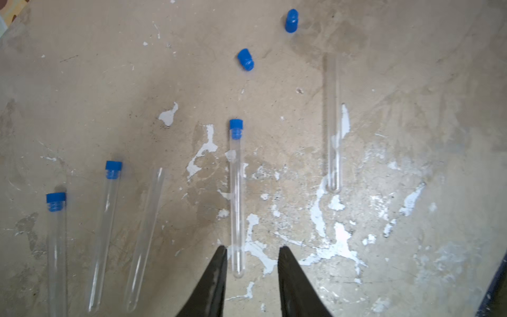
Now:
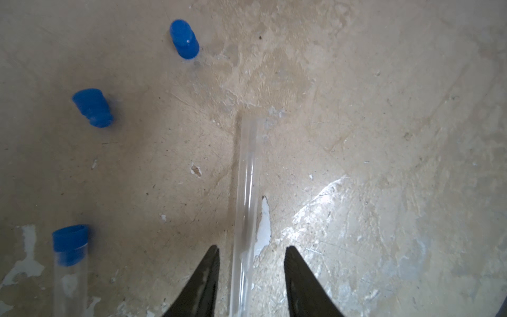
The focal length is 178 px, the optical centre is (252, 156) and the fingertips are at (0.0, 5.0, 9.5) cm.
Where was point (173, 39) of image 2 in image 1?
[288, 19]
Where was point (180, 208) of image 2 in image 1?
[291, 112]
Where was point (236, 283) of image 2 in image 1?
[330, 154]
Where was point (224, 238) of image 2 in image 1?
[319, 129]
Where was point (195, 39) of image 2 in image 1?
[297, 20]
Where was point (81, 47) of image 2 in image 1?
[234, 33]
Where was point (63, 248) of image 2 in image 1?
[234, 126]
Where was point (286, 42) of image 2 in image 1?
[349, 16]
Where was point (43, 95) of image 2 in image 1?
[216, 59]
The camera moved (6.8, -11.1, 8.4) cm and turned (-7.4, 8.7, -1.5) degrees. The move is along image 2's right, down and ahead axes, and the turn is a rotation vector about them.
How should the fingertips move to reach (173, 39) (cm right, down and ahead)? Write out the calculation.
Same point in image 1: (288, 19)
Lens distortion: small
With the camera's turn undone = (288, 19) rotated by (7.4, -8.7, 1.5) degrees = (267, -17)
Parallax in x = 267 - 173 = 94 px
Pixels from centre = 267 - 252 = 15 px
Depth = (focal length * move right - pixels from centre * move ahead) / parallax = (178 * 6.8 - 15 * 8.4) / 94 = (1210.4 - 126) / 94 = 1084.4 / 94 = 11.5 cm
Right of the camera ~ -5.1 cm
Down from the camera ~ -7.1 cm
Offset = (right, down, depth) - fingertips = (-5.1, -7.1, 11.5) - (0.0, 5.0, 9.5) = (-5.1, -12.1, 2.0) cm
If I closed now, would that point be between the fingertips? no
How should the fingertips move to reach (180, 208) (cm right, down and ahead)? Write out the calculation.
Same point in image 1: (291, 112)
Lens distortion: small
With the camera's turn undone = (291, 112) rotated by (7.4, -8.7, 1.5) degrees = (266, 89)
Parallax in y = 89 - 208 = -119 px
Pixels from centre = 89 - 156 = -67 px
Depth = (focal length * move down - pixels from centre * move ahead) / parallax = (178 * (-11.1) - (-67) * 8.4) / (-119) = (-1975.8 - (-562.8)) / (-119) = -1413 / (-119) = 11.9 cm
Right of the camera ~ -4.8 cm
Down from the camera ~ 3.2 cm
Offset = (right, down, depth) - fingertips = (-4.8, 3.2, 11.9) - (0.0, 5.0, 9.5) = (-4.8, -1.8, 2.4) cm
If I closed now, would that point be between the fingertips? no
